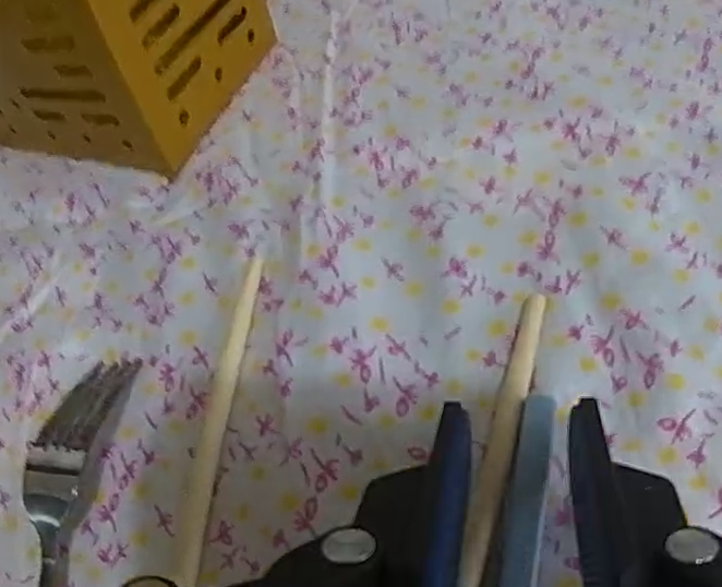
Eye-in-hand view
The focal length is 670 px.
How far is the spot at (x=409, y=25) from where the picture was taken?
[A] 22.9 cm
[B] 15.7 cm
[A] 22.9 cm
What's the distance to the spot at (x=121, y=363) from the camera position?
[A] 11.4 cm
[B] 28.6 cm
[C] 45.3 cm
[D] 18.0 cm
[D] 18.0 cm
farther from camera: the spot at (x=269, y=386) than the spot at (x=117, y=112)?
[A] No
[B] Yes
[A] No
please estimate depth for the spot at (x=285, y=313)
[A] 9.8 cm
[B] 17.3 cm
[B] 17.3 cm
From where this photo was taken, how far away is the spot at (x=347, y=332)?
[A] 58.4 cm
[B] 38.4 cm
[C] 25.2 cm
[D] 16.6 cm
[D] 16.6 cm
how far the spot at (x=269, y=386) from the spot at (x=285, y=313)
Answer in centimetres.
2.0 cm.
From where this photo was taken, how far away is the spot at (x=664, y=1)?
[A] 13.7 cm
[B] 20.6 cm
[B] 20.6 cm
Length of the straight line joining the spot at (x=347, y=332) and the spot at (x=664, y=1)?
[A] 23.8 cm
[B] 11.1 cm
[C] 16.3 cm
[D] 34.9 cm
[C] 16.3 cm
